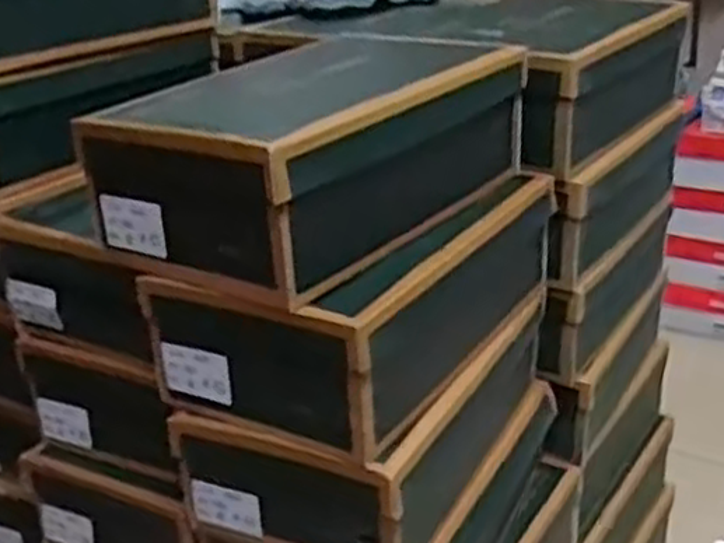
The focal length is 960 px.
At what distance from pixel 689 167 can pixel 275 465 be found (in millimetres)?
1613

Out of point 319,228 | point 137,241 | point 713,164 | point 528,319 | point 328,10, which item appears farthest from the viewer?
point 713,164

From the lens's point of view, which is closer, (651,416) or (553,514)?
(553,514)

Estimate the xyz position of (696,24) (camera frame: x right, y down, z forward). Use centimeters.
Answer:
(86.7, -64.0, 250.7)

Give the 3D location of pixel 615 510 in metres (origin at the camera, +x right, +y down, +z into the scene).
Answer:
(0.297, 0.280, 1.132)

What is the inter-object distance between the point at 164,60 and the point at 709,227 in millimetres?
1478

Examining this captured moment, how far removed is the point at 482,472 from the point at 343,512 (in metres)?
0.169

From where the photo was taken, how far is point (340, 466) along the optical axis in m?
0.673

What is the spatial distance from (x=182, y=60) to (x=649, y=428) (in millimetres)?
729

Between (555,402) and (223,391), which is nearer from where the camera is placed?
(223,391)

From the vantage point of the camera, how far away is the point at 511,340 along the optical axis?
83.6 cm

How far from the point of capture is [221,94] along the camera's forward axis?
777 mm

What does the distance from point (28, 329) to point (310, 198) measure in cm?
37.4

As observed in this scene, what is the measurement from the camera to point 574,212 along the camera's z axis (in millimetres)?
855

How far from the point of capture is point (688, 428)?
1.783 metres

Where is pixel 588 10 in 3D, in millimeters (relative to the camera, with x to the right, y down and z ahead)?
(241, -277, 1024)

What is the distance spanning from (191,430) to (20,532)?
0.450 m

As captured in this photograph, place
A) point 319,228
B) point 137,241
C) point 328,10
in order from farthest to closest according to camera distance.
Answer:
point 328,10, point 137,241, point 319,228

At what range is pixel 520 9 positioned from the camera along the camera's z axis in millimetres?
1016

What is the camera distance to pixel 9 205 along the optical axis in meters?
0.845

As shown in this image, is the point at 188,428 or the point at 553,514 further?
the point at 553,514

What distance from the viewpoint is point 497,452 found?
0.837 metres

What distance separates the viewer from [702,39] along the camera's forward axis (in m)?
2.522
